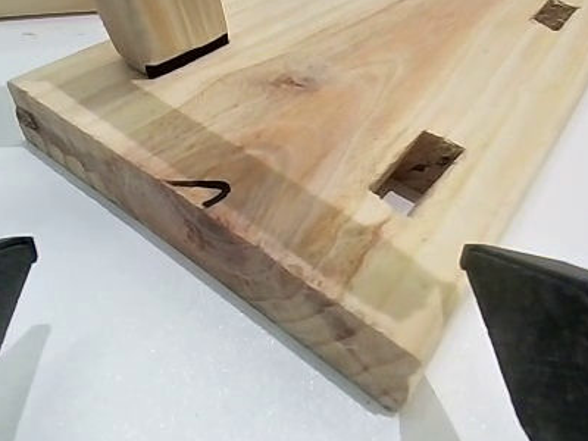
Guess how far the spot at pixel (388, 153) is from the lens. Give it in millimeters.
133 mm.

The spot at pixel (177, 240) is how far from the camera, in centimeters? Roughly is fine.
13 cm.

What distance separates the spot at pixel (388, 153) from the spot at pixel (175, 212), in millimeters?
64 mm.

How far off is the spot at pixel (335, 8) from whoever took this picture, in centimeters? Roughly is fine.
20 cm.

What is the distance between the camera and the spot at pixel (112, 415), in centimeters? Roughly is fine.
10 cm.

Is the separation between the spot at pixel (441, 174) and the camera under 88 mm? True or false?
False.

